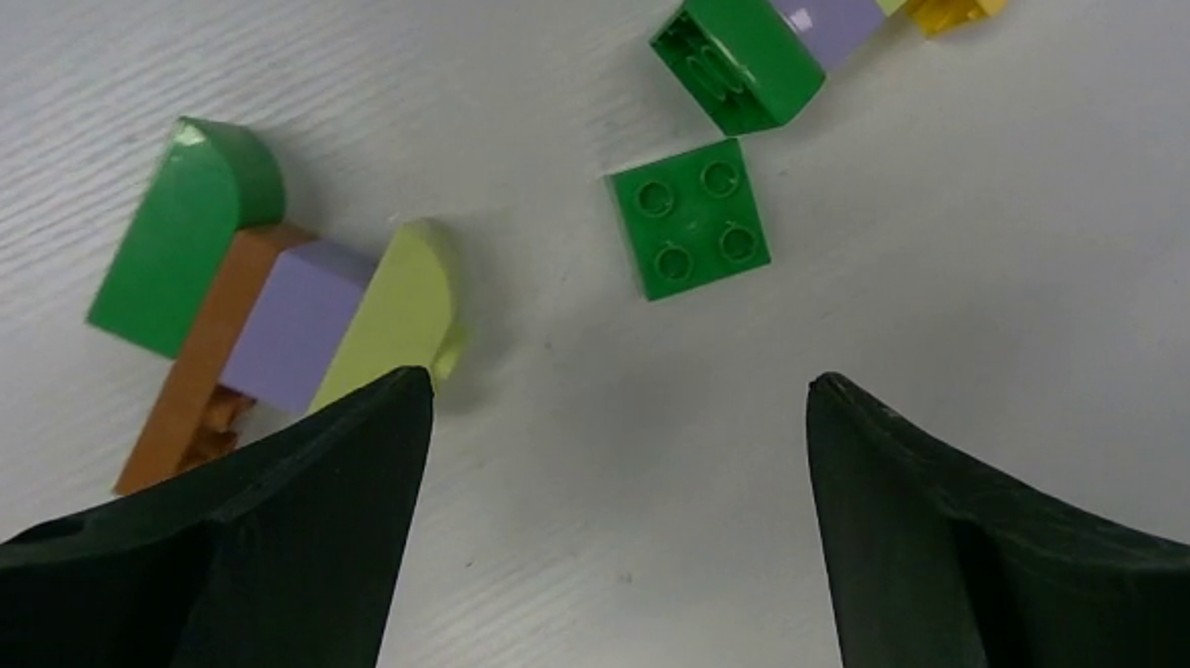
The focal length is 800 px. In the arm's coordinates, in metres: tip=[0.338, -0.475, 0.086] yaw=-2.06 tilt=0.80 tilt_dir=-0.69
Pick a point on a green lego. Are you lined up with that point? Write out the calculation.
Green lego: pixel (687, 204)
Where the gripper would land if lowered vertically: (578, 340)
Error right in the image ≈ 0.023 m
Error up in the image ≈ 0.035 m
Image right, in the arm's axes = (cos(yaw), sin(yaw)) = (cos(-2.06), sin(-2.06)) = (-0.470, -0.883)
Image up, in the arm's axes = (-sin(yaw), cos(yaw)) = (0.883, -0.470)
Move = error right × image right + error up × image up = 0.023 × (-0.470, -0.883) + 0.035 × (0.883, -0.470) = (0.020, -0.037) m
Goal = tip + move = (0.338, -0.475) + (0.020, -0.037) = (0.358, -0.512) m
Length of the move = √(0.020² + (-0.037)²) = 0.042 m
Lined up (within 0.02 m)? 0.042 ≥ 0.02, so no
